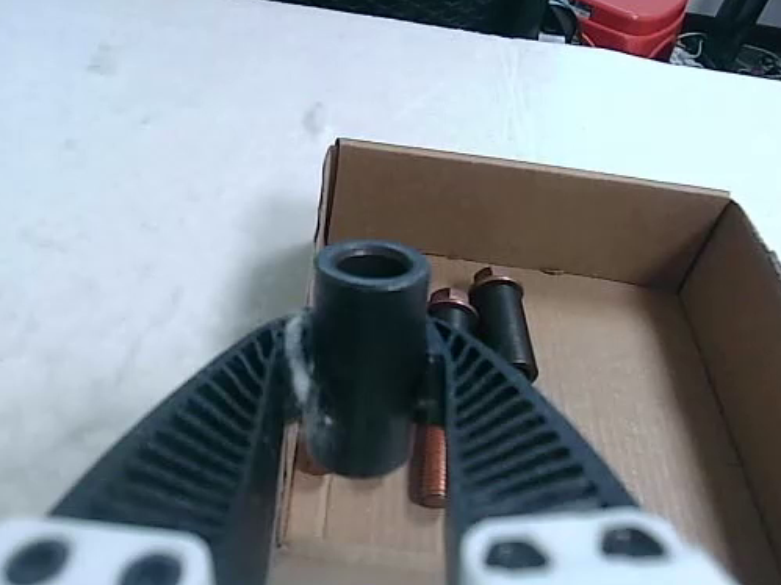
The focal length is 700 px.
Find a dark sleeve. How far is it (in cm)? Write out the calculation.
Location: (368, 297)
Endpoints: (357, 241), (357, 477)
Size in the image = 477 - 241 = 236 px
Actual size ≈ 4.1 cm
Depth = focal length × actual size / size in the image = 700 × 4.1 / 236 = 12.2 cm
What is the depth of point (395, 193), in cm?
27.2
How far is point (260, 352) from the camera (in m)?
0.120
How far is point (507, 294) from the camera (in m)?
0.259
